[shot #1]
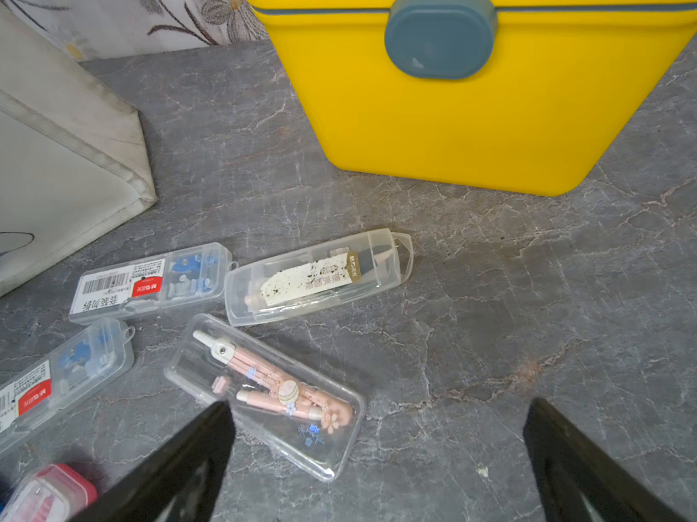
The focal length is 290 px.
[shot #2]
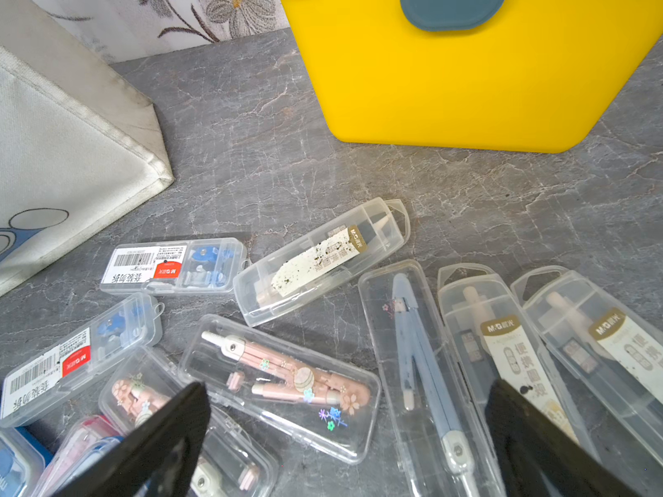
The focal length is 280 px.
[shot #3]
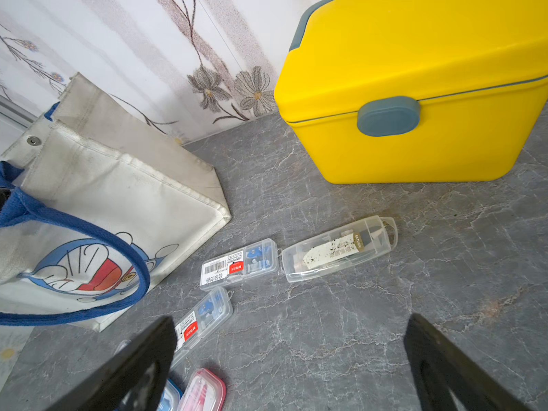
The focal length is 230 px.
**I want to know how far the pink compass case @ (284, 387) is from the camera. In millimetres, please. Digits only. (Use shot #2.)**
186

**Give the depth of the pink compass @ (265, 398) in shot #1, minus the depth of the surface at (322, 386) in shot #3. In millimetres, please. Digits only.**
-33

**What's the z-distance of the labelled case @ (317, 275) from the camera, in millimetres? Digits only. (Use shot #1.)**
209

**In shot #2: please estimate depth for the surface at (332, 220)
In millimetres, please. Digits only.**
220

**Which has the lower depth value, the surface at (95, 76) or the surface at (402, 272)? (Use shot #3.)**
surface at (402, 272)

